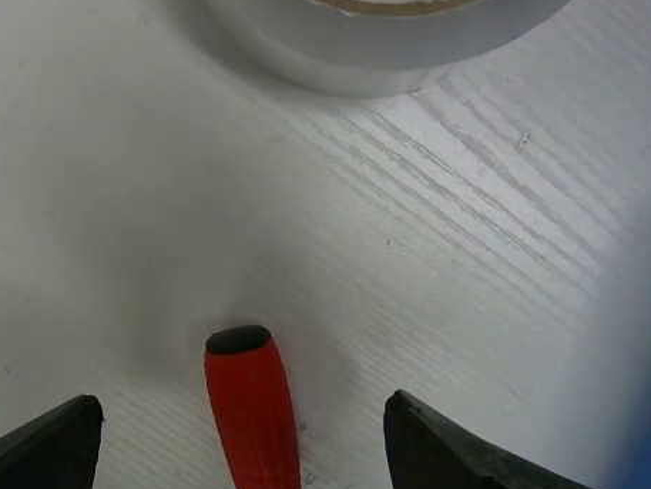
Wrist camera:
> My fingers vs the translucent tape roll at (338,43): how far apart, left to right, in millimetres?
20 to the right
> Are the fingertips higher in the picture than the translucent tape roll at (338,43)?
no
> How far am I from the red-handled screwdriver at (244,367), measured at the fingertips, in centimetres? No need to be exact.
1
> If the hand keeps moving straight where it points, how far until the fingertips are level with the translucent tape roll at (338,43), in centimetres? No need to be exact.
3
